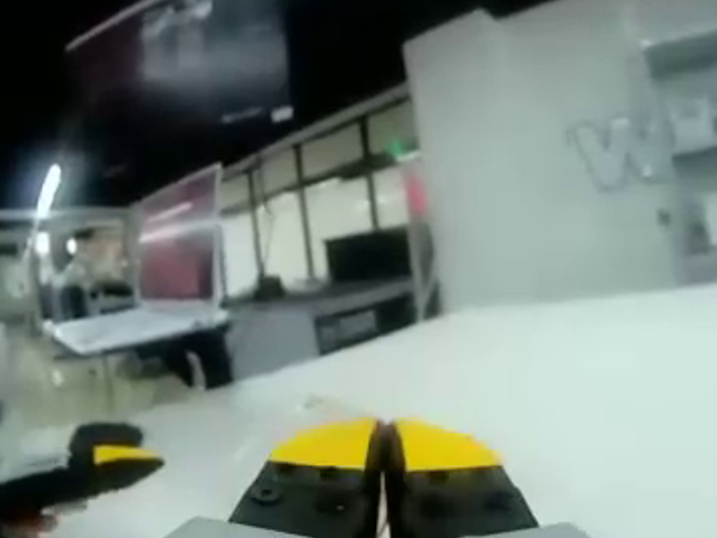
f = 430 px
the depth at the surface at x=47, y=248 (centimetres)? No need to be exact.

Roughly 422 cm.

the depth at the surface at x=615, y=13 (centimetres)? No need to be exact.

Roughly 207 cm.

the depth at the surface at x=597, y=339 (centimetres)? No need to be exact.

Roughly 67 cm.

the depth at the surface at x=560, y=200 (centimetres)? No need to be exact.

Roughly 253 cm.

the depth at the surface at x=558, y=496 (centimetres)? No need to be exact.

Roughly 26 cm.

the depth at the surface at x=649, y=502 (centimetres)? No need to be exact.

Roughly 21 cm.

